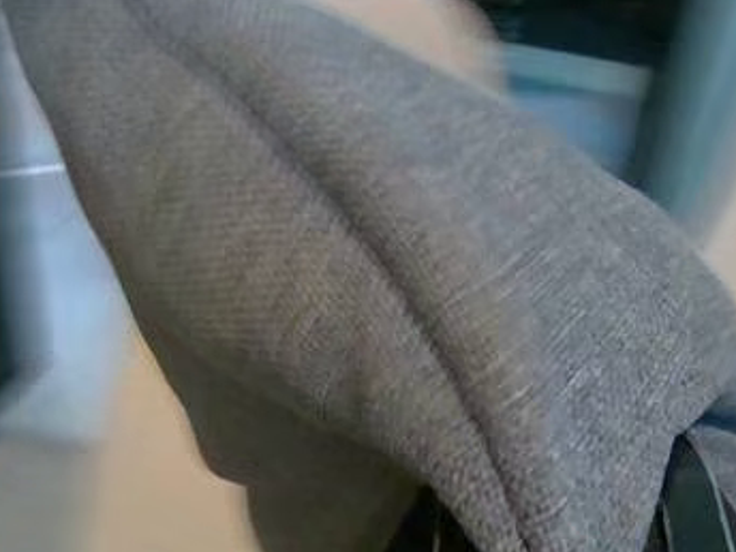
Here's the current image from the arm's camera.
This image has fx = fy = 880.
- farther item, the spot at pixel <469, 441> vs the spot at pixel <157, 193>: spot at pixel <157, 193>
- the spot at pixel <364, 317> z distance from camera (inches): 3.3
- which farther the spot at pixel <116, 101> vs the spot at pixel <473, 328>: spot at pixel <116, 101>
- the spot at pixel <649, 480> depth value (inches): 2.9
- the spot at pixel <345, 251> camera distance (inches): 3.5
